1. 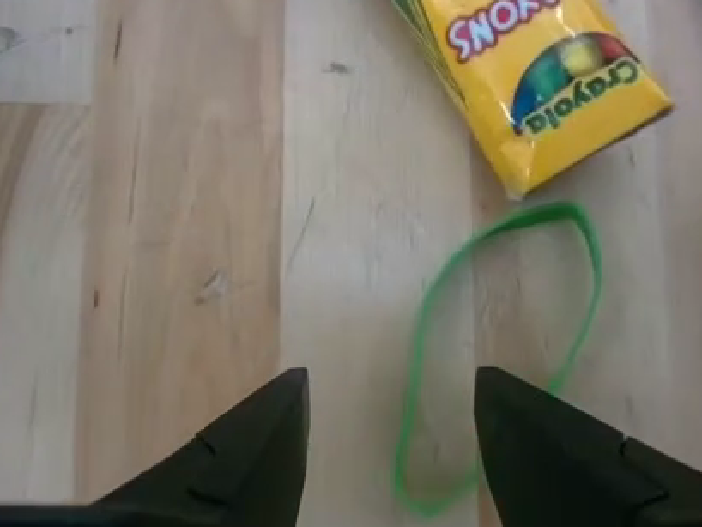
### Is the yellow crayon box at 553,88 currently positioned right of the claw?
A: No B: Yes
B

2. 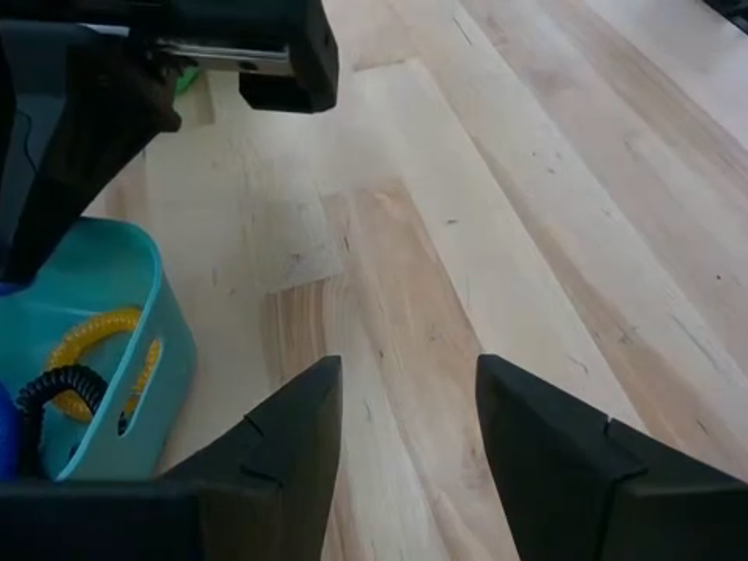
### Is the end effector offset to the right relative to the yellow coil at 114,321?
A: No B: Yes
B

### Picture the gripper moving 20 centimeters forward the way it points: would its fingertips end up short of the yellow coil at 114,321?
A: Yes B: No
B

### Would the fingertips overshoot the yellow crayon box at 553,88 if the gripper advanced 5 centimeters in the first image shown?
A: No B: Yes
B

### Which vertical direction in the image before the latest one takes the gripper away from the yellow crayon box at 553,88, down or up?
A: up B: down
B

